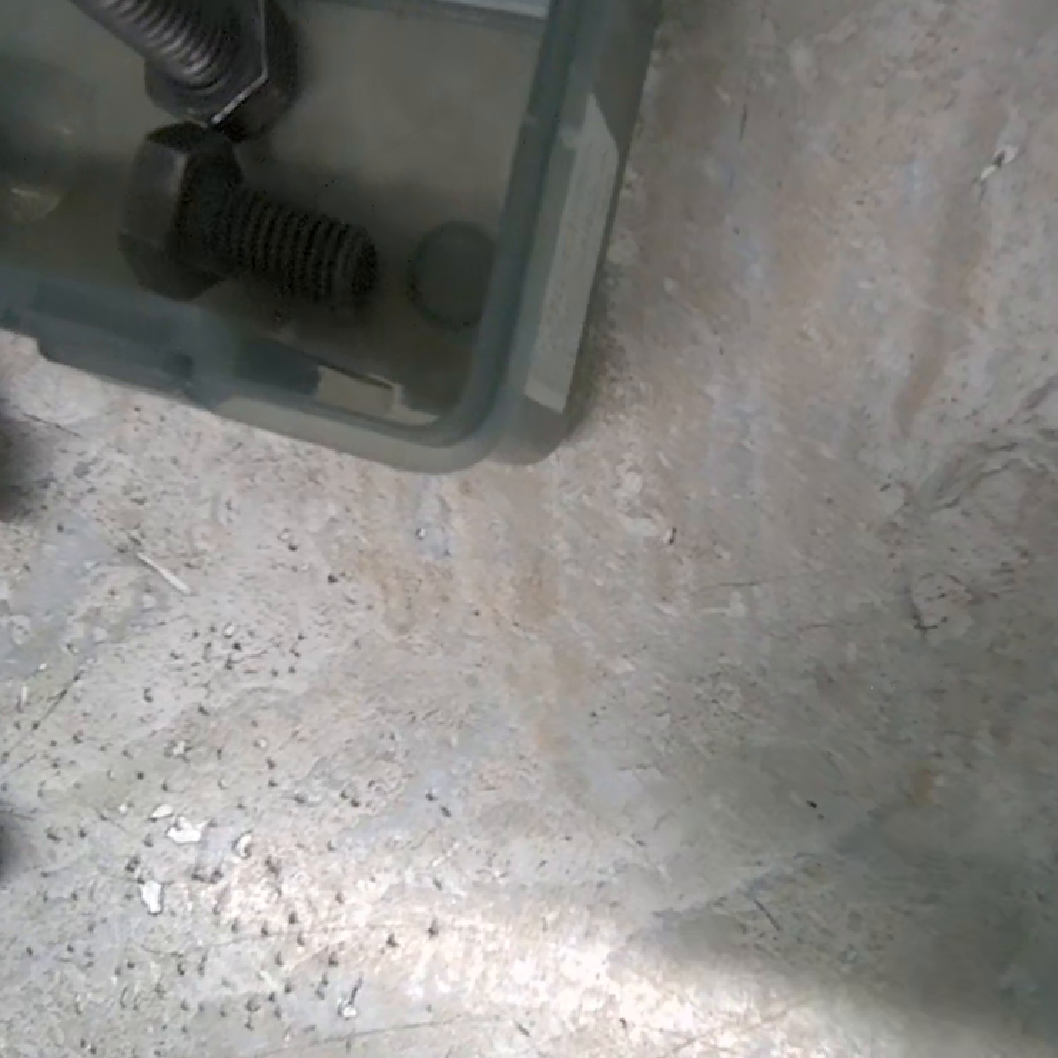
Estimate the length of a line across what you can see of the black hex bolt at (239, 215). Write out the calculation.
Physical size ≈ 3.3 cm
Edge pixels: (123, 205), (354, 226)
Size in pixels = √((354 - 123)² + (226 - 205)²) = 232 px
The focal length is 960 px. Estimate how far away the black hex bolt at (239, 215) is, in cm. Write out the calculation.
Distance = focal length · physical size / size in pixels = 960 · 3.3 / 232 = 13.7 cm
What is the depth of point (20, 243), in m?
0.169
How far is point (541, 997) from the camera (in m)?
0.157
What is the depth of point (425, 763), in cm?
15.9
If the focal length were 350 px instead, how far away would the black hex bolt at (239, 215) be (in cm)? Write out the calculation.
Distance = focal length · physical size / size in pixels = 350 · 3.3 / 232 = 5.0 cm
